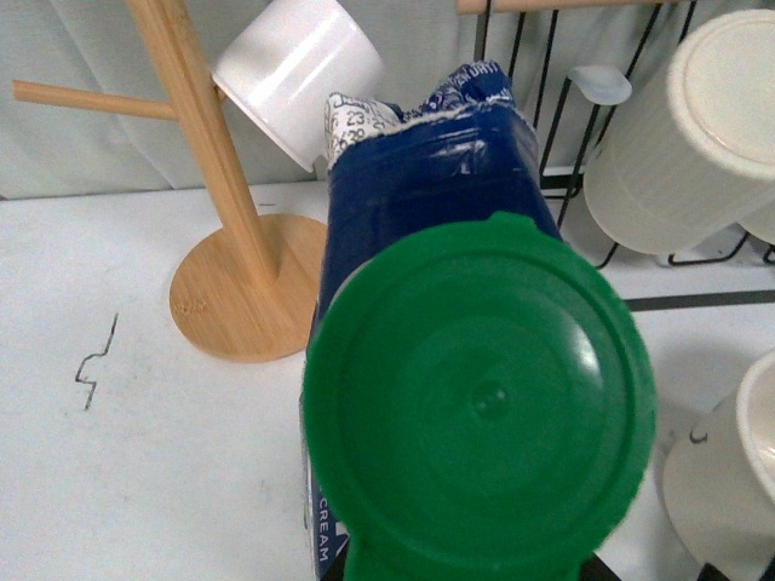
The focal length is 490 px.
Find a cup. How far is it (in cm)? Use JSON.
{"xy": [303, 51], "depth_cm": 22.1}
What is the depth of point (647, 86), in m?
0.211
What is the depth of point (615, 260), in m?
0.343
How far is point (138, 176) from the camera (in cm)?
38.7
